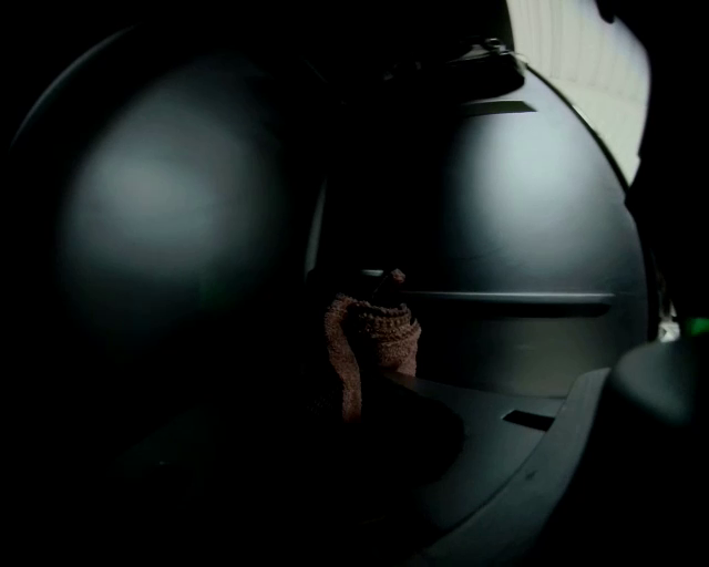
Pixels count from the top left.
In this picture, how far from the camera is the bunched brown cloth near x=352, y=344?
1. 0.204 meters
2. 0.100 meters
2
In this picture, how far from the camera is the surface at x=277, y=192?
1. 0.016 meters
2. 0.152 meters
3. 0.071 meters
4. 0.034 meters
2
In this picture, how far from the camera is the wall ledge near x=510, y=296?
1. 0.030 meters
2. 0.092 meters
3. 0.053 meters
2
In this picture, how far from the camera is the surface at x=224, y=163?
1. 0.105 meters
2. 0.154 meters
1
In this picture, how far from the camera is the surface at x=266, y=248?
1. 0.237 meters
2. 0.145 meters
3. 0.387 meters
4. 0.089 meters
2
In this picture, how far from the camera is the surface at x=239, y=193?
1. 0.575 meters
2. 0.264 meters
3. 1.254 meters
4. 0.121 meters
4
